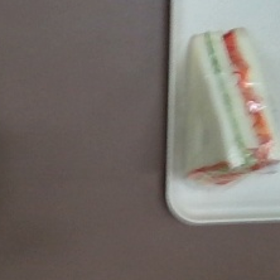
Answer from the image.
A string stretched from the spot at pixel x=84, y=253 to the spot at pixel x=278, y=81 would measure 26 centimeters.
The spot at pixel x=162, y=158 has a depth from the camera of 51 centimeters.
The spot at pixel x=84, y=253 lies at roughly 51 centimeters from the camera.
